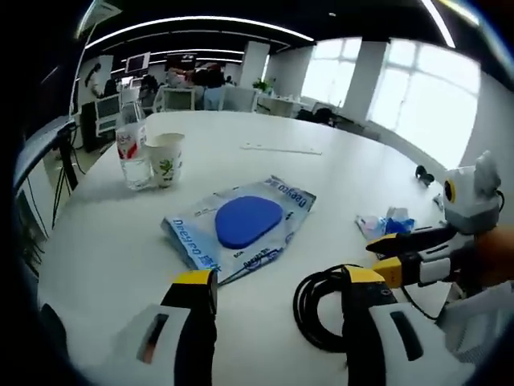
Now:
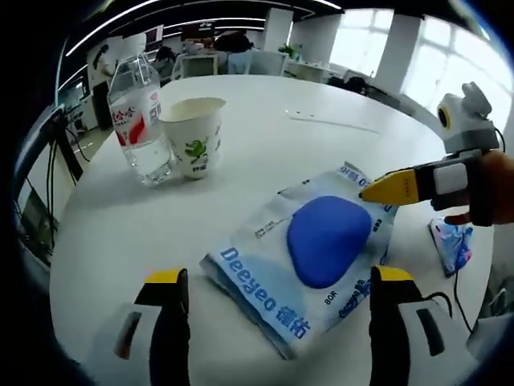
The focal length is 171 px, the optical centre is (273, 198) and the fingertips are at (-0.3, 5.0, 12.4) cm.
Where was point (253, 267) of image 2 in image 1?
[190, 231]
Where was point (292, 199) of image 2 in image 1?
[223, 197]
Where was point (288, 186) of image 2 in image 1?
[222, 190]
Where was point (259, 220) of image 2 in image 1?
[198, 207]
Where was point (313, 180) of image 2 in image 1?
[242, 187]
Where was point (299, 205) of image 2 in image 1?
[227, 201]
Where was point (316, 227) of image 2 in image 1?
[235, 213]
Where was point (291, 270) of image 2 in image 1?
[215, 237]
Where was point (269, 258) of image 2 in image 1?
[201, 228]
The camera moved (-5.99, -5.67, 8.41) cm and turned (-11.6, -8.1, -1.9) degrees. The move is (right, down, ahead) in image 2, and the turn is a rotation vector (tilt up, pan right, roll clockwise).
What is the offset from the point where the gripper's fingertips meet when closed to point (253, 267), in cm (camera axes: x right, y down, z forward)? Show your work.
In image 1: (190, 231)
Lens distortion: small
Corrected for the turn = (190, 231) rotated by (11.6, 8.1, 1.9) degrees = (219, 193)
Disparity in y = 193 - 267 = -74 px
Pixels from centre = 193 - 198 = -5 px
Depth = (focal length * move down - pixels from centre * move ahead) / disparity = (171 * (-5.67) - (-5) * 8.41) / (-74) = (-969.57 - (-42.05)) / (-74) = -927.52 / (-74) = 12.5 cm
Right of the camera ~ -1.5 cm
Down from the camera ~ 5.4 cm
Offset = (right, down, depth) - fingertips = (-1.5, 5.4, 12.5) - (-0.3, 5.0, 12.4) = (-1.2, 0.4, 0.1) cm
If I closed now, would that point be between the fingertips? yes
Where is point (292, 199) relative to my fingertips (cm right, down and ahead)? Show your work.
In image 1: (223, 197)
Lens distortion: small
Corrected for the turn = (223, 197) rotated by (11.6, 8.1, 1.9) degrees = (248, 161)
Disparity in x = 248 - 292 = -44 px
Pixels from centre = 248 - 273 = -25 px
Depth = (focal length * move right - pixels from centre * move ahead) / disparity = (171 * (-5.99) - (-25) * 8.41) / (-44) = (-1024.29 - (-210.25)) / (-44) = -814.04 / (-44) = 18.5 cm
Right of the camera = (x - centre x) * depth / focal length = (292 - 273) * 18.5 / 171 = 2.1 cm
Down from the camera = (y - centre y) * depth / focal length = (199 - 198) * 18.5 / 171 = 0.1 cm
Offset = (right, down, depth) - fingertips = (2.1, 0.1, 18.5) - (-0.3, 5.0, 12.4) = (2.4, -4.9, 6.1) cm
If I closed now, would that point be between the fingertips? no
